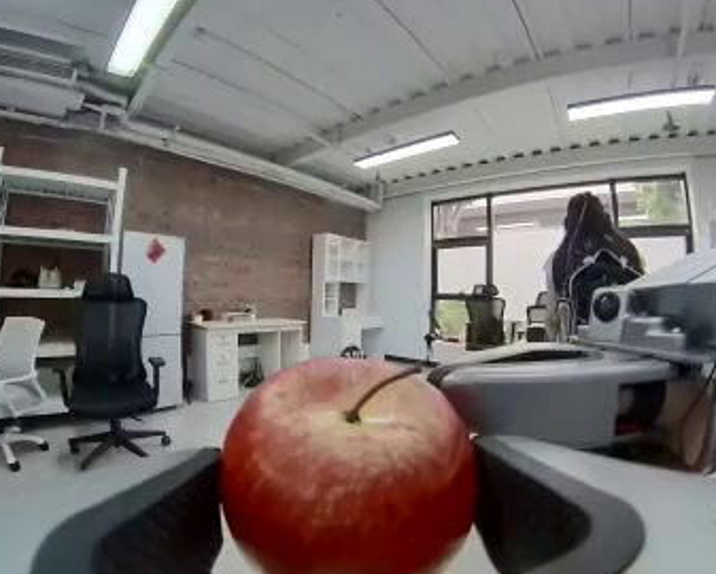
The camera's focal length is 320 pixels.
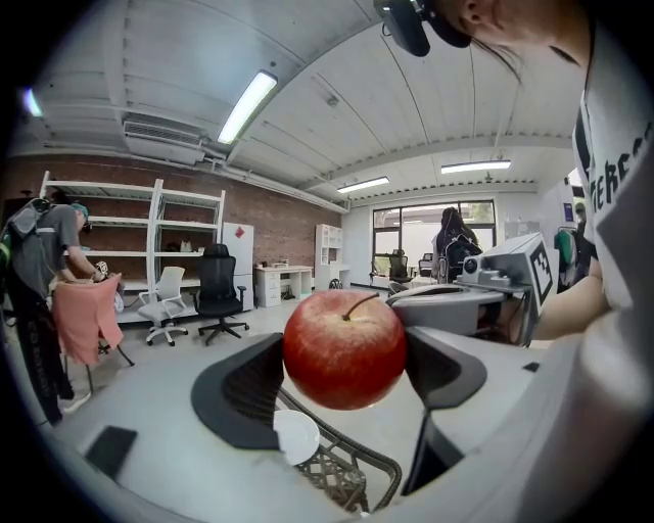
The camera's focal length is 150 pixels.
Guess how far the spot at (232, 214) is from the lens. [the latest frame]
2.33 m.
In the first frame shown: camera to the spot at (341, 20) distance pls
1.61 m.
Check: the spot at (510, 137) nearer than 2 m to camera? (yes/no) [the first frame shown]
No.
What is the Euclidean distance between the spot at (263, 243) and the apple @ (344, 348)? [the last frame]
3.15 m.
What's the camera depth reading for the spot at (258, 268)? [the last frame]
2.63 m.
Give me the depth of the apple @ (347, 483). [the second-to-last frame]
0.06 m.
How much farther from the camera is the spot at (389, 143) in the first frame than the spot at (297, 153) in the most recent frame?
1.07 m.
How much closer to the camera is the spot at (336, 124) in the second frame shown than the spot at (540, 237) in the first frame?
1.87 m.
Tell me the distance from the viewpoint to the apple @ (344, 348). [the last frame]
0.06 m.
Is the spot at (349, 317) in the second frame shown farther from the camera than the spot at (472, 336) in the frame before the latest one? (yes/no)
No.
